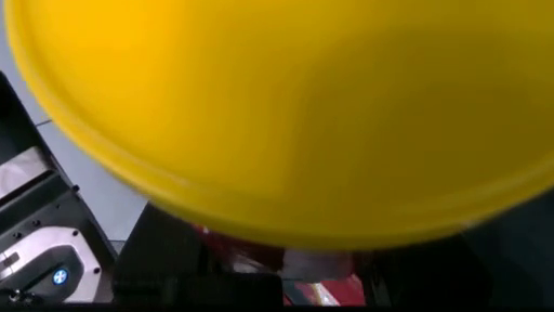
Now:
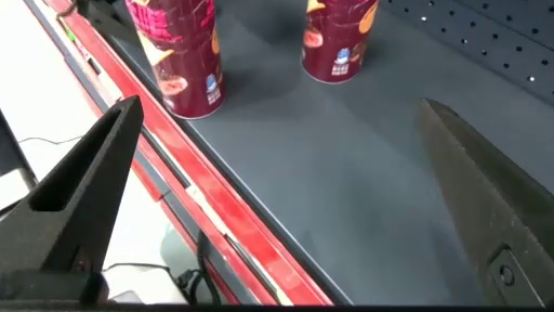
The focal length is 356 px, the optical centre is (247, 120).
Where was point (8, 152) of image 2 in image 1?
[22, 130]
